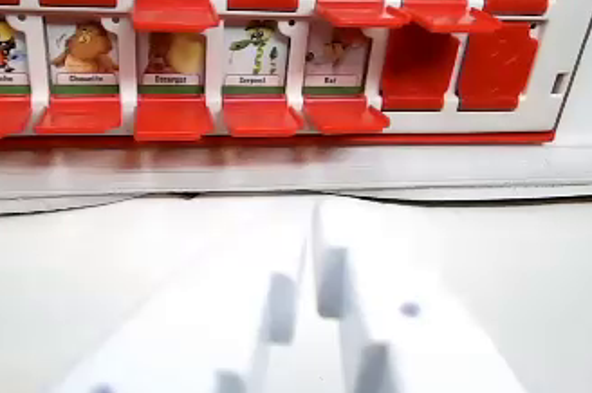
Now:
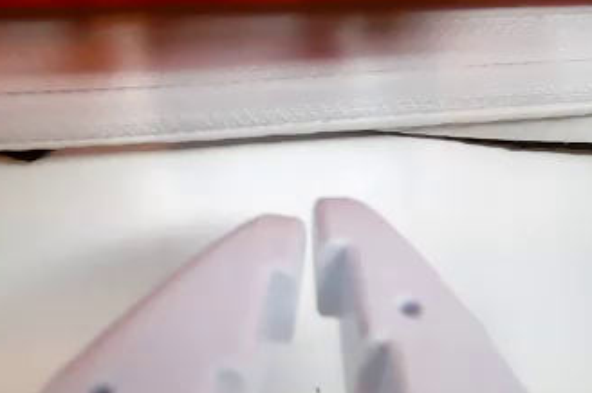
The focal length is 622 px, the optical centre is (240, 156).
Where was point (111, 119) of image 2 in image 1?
[223, 182]
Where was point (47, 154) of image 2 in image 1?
[199, 194]
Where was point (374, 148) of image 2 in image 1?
[321, 199]
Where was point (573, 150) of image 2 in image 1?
[405, 204]
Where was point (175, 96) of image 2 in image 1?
[246, 174]
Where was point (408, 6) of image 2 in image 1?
[329, 145]
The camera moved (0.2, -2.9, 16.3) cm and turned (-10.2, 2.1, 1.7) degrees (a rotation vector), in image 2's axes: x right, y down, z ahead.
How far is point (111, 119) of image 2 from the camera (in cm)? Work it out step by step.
Same point in image 1: (223, 182)
Lens distortion: small
Corrected for the turn = (223, 182) rotated by (10.2, -2.1, -1.7) degrees = (199, 72)
Disparity in x = 199 - 111 = 88 px
Pixels from centre = 199 - 240 = -41 px
Depth = (focal length · move right - pixels from centre · move ahead) / disparity = (622 · 0.2 - (-41) · 16.3) / 88 = (124.4 - (-668.3)) / 88 = 792.7 / 88 = 9.0 cm
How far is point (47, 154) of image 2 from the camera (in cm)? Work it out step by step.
Same point in image 1: (199, 194)
Lens distortion: small
Corrected for the turn = (199, 194) rotated by (10.2, -2.1, -1.7) degrees = (175, 84)
Disparity in x = 175 - 47 = 128 px
Pixels from centre = 175 - 240 = -65 px
Depth = (focal length · move right - pixels from centre · move ahead) / disparity = (622 · 0.2 - (-65) · 16.3) / 128 = (124.4 - (-1059.5)) / 128 = 1183.9 / 128 = 9.2 cm
